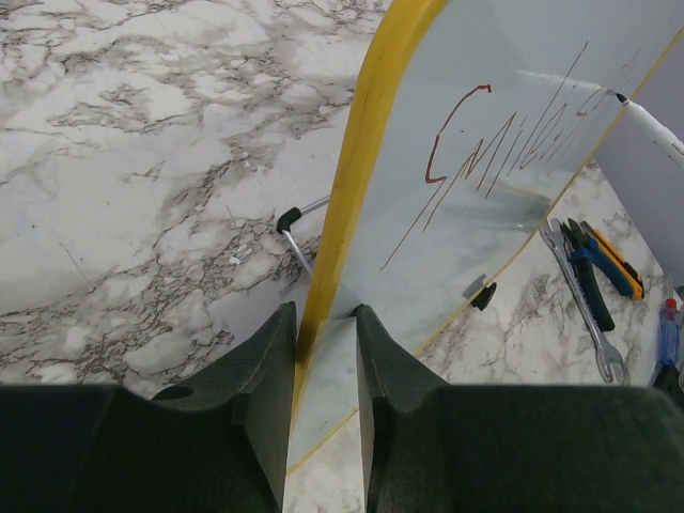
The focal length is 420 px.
### depth of the surface at <445, 152>
Measure in cm. Return JSON.
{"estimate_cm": 11.2}

### what's the real distance the surface at <332, 238> to the surface at <511, 26>
Measure in cm. Return JSON.
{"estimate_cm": 6.3}

### what's the real distance the surface at <445, 152> to the surface at <317, 100>
Measure in cm. Return JSON.
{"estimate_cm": 32.8}

### the depth at the surface at <203, 17>, in cm? Return JSON.
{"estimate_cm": 37.1}

### What's the length of the vector from the surface at <559, 276> to the surface at <410, 186>, in cm? Return JSON.
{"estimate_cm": 49.2}

### How far does the surface at <511, 26> lie from the point of view of this shot, in cm? Return JSON.
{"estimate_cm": 9.3}

